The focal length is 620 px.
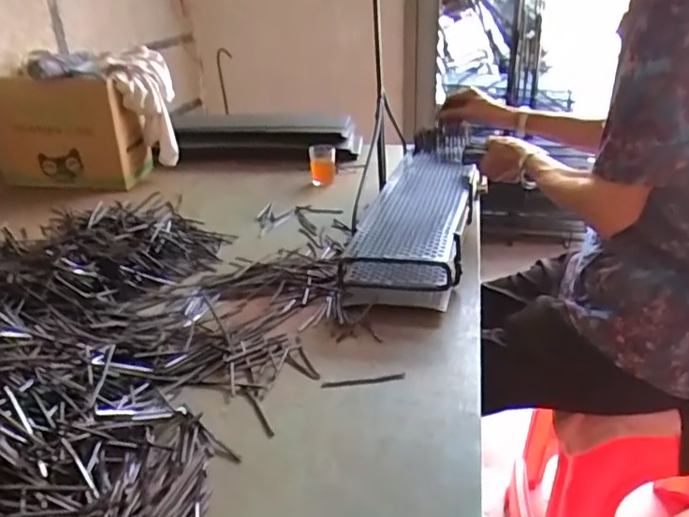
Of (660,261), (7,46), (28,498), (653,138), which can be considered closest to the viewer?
(28,498)

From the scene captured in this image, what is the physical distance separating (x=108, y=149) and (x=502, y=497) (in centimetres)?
115.3

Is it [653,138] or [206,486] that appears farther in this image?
[653,138]

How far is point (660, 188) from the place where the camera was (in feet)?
2.439

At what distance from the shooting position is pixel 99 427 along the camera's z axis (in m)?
0.602

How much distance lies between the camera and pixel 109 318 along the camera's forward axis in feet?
2.751

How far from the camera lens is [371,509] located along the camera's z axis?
0.533 meters

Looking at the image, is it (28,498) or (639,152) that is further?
(639,152)

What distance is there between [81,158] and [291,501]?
108.8 cm

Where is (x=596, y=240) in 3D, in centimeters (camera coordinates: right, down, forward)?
(37.1, -2.7, 90.8)

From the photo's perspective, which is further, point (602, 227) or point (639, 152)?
point (602, 227)

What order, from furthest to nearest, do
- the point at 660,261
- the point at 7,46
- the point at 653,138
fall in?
the point at 7,46
the point at 660,261
the point at 653,138

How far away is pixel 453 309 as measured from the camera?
2.816ft

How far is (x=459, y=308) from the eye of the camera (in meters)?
0.868

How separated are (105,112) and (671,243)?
1131 millimetres

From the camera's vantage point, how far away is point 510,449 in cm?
139.2

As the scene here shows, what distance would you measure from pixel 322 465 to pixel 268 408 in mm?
113

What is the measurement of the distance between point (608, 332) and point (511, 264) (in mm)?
1715

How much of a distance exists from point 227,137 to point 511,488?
104.1 cm

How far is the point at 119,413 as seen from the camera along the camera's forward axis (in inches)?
24.66

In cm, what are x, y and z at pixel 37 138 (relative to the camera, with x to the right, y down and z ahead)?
(-67.1, -26.3, 135.3)

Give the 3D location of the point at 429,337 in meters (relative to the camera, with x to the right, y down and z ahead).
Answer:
(0.109, 0.102, 0.798)

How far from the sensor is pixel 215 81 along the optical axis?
8.281 ft
